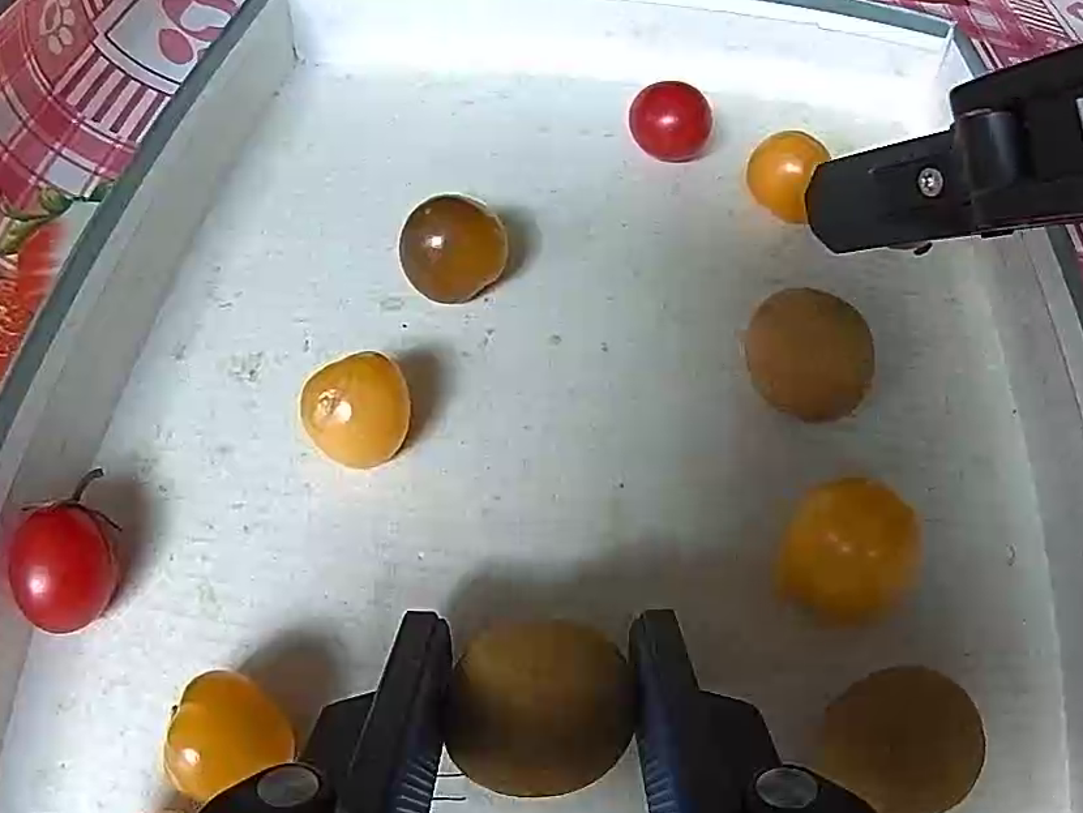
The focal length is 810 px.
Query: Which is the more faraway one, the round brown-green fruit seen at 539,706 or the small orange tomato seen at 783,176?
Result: small orange tomato
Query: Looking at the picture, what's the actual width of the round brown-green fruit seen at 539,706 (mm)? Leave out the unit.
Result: 24
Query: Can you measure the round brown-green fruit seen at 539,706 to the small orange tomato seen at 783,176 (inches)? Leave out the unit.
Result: 5.3
